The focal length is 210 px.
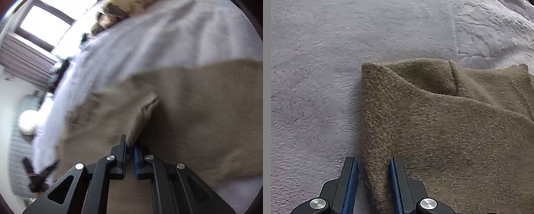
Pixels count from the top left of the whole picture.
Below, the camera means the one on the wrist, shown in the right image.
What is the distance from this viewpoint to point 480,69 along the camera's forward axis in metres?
0.218

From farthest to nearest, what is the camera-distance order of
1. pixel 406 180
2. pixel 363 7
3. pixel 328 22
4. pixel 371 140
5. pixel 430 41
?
1. pixel 430 41
2. pixel 363 7
3. pixel 328 22
4. pixel 371 140
5. pixel 406 180

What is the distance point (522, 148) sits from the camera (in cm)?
16.9

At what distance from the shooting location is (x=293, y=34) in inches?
5.03

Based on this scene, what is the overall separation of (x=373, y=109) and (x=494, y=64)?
17.4 cm

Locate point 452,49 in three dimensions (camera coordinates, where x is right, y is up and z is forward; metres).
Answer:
(0.052, 0.058, 0.209)

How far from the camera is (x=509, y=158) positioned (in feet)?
0.508

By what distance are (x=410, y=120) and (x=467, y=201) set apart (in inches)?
2.53

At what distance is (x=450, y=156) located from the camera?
0.132 m

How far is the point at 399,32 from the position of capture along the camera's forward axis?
0.184 m

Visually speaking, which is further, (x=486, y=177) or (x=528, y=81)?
(x=528, y=81)

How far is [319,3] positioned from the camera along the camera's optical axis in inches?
5.96

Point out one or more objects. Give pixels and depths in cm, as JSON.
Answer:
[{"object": "sweater", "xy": [474, 149], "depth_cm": 14.2}]

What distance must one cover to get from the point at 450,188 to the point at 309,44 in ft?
0.431

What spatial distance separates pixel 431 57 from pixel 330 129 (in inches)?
4.48

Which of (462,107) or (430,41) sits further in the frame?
(430,41)

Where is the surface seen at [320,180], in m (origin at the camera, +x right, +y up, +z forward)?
(-0.042, -0.038, 0.100)

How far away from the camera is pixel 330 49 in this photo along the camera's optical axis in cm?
13.9
